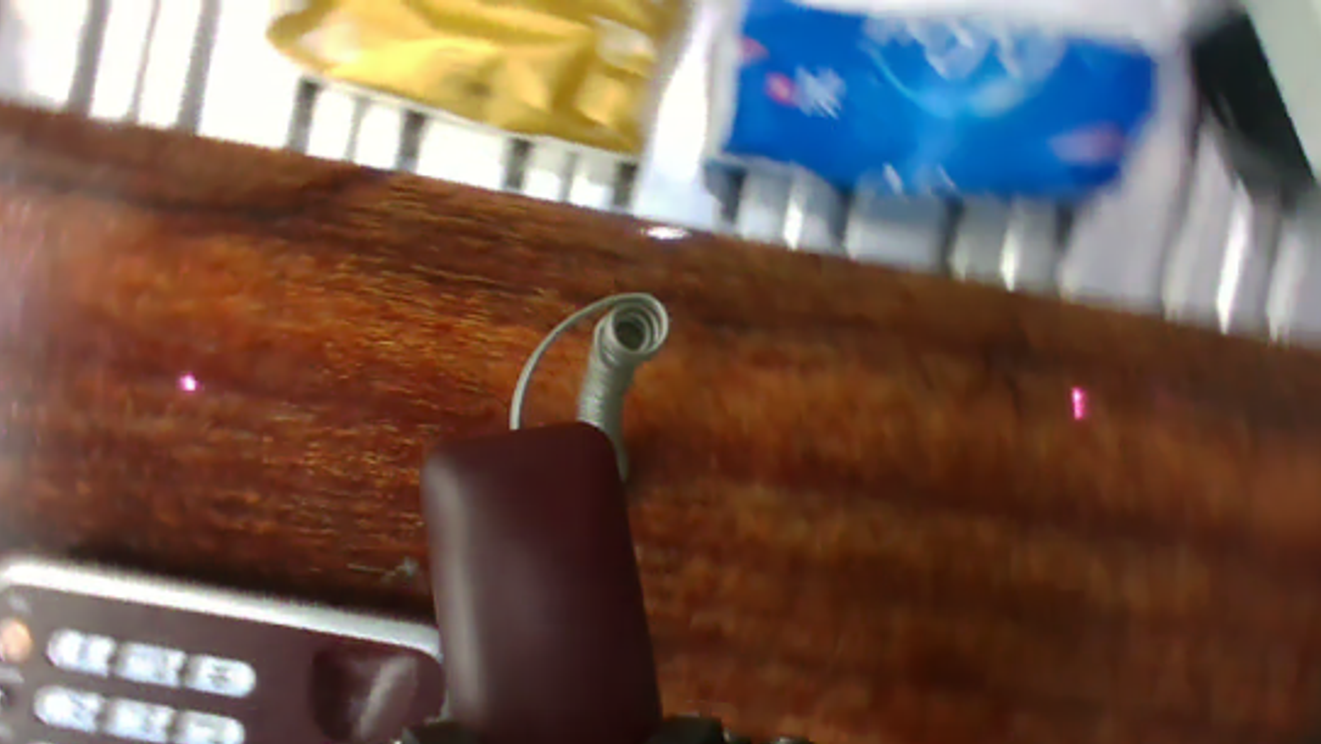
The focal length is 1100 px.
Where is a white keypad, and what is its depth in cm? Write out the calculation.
Pixel: (210, 733)
Endpoints: (179, 728), (242, 737)
Apparent size = √((242 - 179)² + (737 - 728)²) = 64 px
Real size ≈ 2.1 cm
Depth = focal length × real size / apparent size = 1100 × 2.1 / 64 = 36.1 cm
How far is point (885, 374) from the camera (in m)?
0.396
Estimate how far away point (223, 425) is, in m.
0.395
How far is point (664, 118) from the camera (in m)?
0.394
